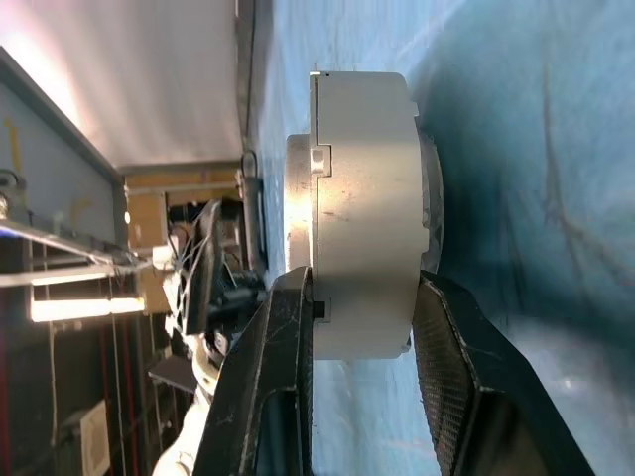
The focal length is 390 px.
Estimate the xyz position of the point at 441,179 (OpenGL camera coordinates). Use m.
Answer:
(0.038, 0.018, -0.115)

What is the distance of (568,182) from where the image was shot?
0.268 feet

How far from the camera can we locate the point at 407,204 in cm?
8.8

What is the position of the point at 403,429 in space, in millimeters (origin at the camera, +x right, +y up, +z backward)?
(42, -87, -181)

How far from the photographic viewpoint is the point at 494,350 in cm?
6.6

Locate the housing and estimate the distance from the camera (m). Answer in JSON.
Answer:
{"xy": [361, 209], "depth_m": 0.089}

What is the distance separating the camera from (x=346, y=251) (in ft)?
0.29

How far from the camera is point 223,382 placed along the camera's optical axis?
0.07 metres

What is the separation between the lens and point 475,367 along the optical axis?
6.3 cm

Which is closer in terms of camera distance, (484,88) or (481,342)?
(481,342)

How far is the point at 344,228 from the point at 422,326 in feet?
0.09

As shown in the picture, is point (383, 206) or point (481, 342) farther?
point (383, 206)

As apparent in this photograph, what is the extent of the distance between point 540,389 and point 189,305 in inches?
7.79

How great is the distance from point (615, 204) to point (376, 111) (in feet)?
0.18

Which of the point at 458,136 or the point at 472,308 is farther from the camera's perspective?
the point at 458,136

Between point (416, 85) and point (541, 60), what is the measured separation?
60mm

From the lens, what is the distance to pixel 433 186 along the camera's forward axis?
0.360ft

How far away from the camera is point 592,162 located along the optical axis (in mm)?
76
